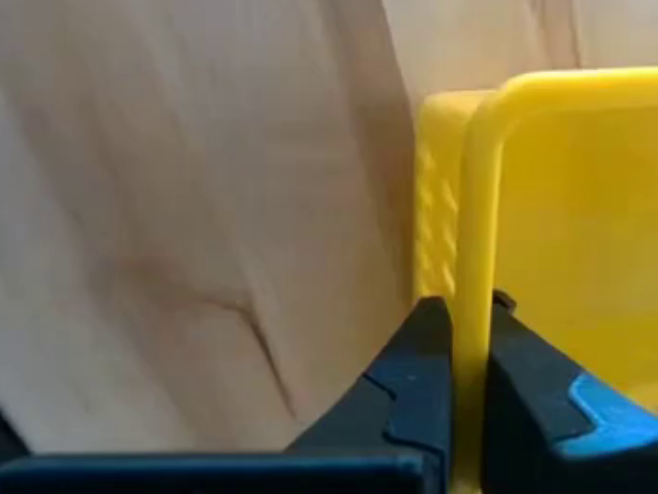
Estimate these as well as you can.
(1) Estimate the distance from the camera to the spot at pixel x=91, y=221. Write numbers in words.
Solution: One hundred sixteen millimetres.
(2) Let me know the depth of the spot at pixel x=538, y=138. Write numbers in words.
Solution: One hundred thirty-five millimetres.
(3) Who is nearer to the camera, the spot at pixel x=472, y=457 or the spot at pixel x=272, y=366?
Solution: The spot at pixel x=472, y=457.
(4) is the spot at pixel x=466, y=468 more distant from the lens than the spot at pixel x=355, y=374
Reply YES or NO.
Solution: NO.
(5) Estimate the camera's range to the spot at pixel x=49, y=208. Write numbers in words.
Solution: One hundred thirteen millimetres.
